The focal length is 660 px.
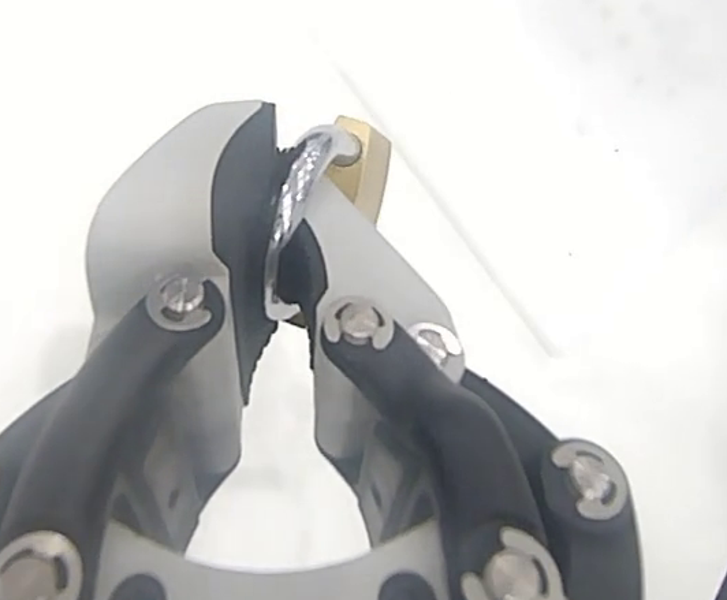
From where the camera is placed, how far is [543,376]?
12.41 inches

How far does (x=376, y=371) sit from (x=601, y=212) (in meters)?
0.282

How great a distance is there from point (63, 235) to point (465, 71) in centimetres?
20.3

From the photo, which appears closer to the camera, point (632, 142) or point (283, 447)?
point (283, 447)

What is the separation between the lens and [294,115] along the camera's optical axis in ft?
0.932

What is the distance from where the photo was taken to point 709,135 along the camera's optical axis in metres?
0.368

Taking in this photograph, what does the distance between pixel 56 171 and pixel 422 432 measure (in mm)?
221

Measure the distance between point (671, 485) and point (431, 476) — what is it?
297mm

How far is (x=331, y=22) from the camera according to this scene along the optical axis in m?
0.294

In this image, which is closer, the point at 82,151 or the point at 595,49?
the point at 82,151

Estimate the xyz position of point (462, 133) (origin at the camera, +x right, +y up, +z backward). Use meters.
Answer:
(0.048, 0.079, -0.313)

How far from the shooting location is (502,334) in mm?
310

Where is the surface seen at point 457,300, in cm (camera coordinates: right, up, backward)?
(4.1, 0.1, -30.3)

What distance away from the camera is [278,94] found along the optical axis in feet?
0.925

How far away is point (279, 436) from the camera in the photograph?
0.271 meters

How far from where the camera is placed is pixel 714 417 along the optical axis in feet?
1.142

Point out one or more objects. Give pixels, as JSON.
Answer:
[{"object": "silver shackle", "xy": [290, 222]}]

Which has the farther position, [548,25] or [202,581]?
[548,25]
